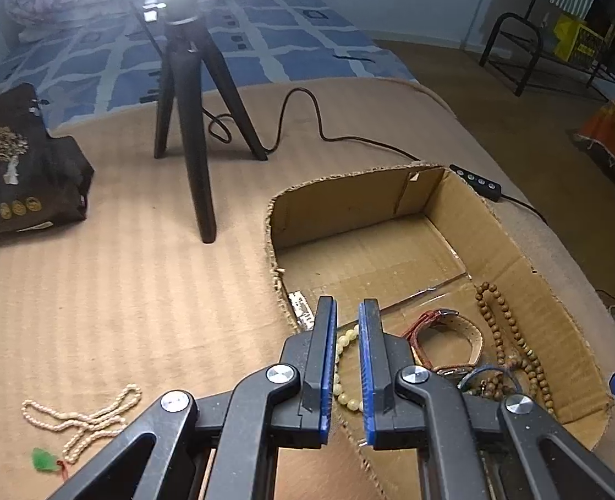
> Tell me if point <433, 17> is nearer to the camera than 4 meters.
Yep.
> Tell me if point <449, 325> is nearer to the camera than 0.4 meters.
Yep.
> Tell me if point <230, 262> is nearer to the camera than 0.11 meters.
Nope.
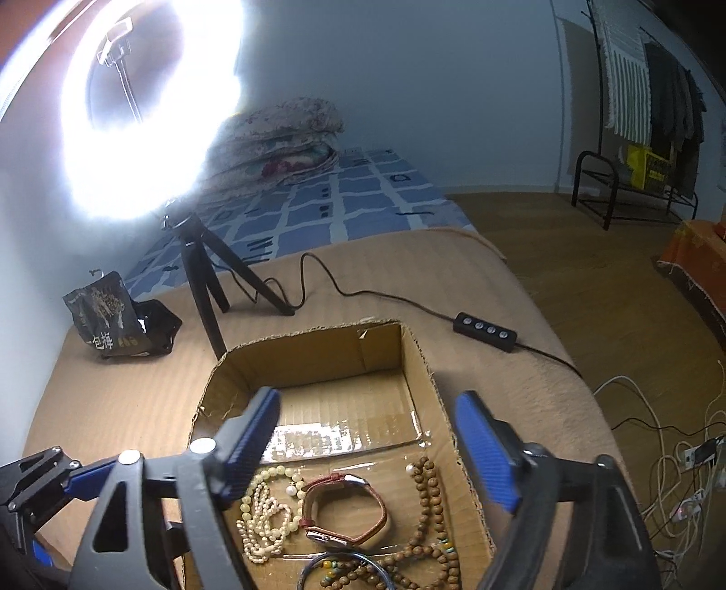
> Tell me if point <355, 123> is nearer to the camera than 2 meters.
Yep.
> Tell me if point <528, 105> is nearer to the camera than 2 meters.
Yep.
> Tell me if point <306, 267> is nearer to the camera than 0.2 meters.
Nope.
